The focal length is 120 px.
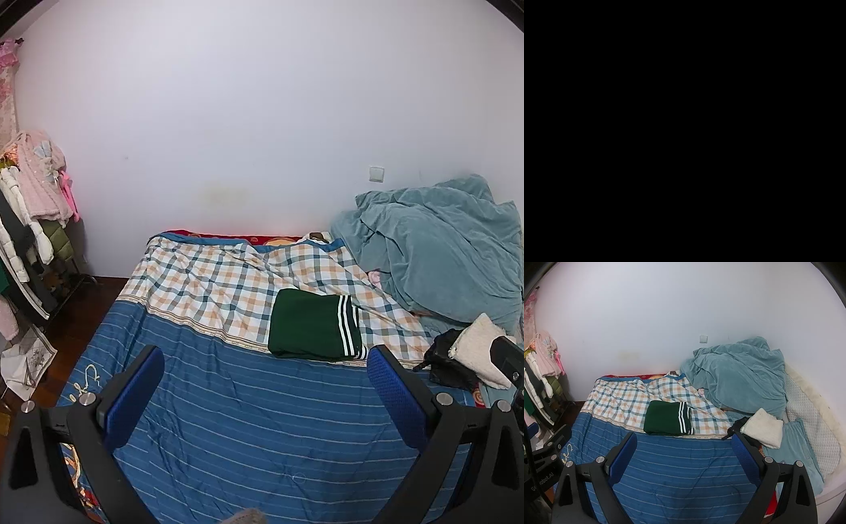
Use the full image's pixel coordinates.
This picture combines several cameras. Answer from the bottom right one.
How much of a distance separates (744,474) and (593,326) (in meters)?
2.097

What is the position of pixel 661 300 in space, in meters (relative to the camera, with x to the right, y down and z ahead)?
(-0.247, -1.031, 0.983)

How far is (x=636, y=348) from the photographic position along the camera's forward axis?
131.7cm

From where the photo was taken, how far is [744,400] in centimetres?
96.3

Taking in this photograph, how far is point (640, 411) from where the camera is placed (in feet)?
3.637

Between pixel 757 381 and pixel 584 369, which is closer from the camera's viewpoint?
pixel 757 381

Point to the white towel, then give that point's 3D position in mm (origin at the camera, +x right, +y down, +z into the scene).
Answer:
(763, 430), at (616, 244, 802)

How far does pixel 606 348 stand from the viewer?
1.240 m

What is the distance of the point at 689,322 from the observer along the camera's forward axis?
3.893ft

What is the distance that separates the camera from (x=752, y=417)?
2.907 feet

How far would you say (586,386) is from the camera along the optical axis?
1.502 m

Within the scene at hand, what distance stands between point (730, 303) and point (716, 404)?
1.152m

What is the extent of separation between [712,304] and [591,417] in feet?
5.668

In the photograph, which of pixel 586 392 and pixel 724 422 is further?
pixel 586 392

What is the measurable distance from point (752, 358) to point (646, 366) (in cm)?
124.0

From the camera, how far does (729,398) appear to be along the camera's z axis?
3.262 ft

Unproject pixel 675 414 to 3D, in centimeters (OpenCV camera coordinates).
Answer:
(-8.0, 13.3, 106.2)

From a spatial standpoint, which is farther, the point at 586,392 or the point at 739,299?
the point at 586,392
